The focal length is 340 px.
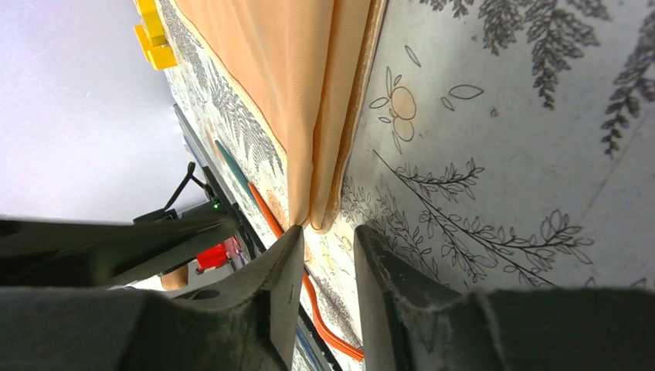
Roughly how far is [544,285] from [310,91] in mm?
87

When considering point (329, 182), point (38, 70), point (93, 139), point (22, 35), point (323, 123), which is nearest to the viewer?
point (323, 123)

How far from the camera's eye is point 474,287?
0.100 metres

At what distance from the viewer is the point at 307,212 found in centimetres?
15.8

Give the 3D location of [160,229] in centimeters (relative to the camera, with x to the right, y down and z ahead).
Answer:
(-7.1, 1.7, 13.9)

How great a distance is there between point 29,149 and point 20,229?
655 millimetres

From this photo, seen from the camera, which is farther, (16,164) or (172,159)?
(172,159)

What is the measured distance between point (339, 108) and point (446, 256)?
0.060 meters

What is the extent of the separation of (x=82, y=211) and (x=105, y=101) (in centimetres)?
26.2

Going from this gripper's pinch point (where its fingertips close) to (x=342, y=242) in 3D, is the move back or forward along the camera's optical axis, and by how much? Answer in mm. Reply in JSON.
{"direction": "forward", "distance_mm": 28}

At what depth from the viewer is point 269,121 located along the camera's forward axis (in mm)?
195

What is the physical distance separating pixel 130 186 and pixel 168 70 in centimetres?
34.2

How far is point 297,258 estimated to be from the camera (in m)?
0.118

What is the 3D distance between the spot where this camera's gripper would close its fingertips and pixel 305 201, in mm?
17

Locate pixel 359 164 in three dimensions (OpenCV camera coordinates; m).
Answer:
(0.011, -0.010, 0.130)

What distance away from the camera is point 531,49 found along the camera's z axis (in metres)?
0.061

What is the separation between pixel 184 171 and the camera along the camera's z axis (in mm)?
801

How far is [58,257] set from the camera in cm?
11.6

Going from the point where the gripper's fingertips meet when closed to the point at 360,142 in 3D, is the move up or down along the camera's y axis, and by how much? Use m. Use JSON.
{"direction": "up", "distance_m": 0.036}

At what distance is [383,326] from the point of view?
6.3 cm

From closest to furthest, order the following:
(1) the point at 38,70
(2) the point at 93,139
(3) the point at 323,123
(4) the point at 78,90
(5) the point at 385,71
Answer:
(5) the point at 385,71 < (3) the point at 323,123 < (1) the point at 38,70 < (4) the point at 78,90 < (2) the point at 93,139

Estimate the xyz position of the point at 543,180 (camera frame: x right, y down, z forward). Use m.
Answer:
(0.044, -0.002, 0.069)

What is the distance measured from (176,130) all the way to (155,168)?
106mm

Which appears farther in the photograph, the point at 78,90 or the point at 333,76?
the point at 78,90

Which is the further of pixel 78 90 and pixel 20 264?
pixel 78 90

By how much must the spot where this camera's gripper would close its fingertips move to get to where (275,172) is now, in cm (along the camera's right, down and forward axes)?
(-3.8, -3.0, 8.6)

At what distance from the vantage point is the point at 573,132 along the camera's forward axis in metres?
0.060
